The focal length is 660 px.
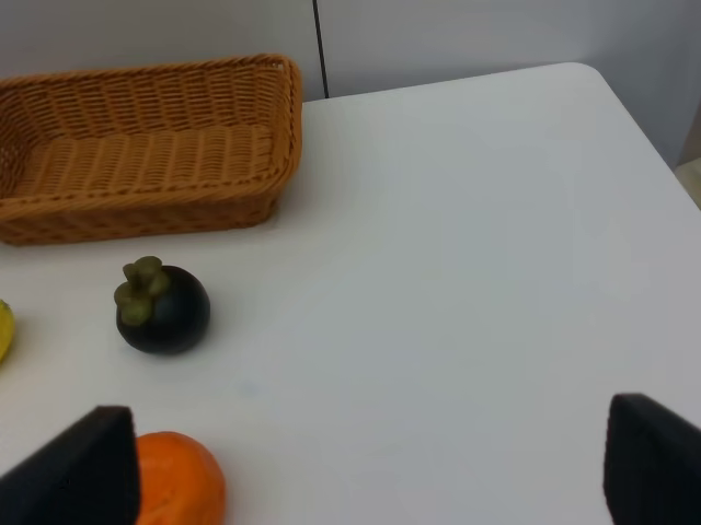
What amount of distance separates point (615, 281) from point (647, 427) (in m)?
0.42

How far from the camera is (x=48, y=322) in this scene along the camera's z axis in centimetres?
51.1

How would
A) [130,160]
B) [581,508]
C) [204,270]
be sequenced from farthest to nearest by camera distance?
[130,160] → [204,270] → [581,508]

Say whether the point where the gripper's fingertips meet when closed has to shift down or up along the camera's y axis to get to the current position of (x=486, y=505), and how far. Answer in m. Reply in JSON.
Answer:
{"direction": "down", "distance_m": 0.108}

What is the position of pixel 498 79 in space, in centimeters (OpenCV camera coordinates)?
(15.8, -19.6, 69.4)

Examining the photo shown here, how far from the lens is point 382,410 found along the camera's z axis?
0.43 meters

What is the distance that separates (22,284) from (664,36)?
67.6 cm

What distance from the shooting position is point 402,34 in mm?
693

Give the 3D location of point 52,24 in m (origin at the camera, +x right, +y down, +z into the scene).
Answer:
(-0.292, -0.240, 0.658)

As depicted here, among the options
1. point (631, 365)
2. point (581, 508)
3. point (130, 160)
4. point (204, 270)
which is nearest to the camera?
point (581, 508)

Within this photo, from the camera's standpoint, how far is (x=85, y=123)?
2.152 feet

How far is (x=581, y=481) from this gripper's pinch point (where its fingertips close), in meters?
0.31

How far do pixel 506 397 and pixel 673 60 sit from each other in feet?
1.64

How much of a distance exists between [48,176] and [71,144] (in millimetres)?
51

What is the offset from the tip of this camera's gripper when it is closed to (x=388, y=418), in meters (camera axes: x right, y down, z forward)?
(0.021, 0.068, 0.309)

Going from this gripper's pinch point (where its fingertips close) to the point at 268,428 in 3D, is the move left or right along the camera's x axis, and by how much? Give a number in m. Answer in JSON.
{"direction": "left", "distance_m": 0.056}

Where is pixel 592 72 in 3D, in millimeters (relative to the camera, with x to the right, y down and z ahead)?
(252, -201, 688)

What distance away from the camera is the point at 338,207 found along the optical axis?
0.58 metres

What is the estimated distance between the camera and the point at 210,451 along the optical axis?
0.42m

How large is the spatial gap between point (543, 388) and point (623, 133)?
0.30 metres

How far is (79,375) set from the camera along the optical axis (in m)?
0.47

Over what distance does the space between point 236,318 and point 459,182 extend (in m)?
0.23

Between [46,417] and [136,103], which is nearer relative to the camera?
[46,417]

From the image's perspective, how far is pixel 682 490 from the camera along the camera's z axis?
0.09 m

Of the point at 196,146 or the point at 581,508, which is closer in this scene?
the point at 581,508

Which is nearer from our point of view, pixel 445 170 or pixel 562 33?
pixel 445 170

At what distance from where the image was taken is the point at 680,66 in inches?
28.97
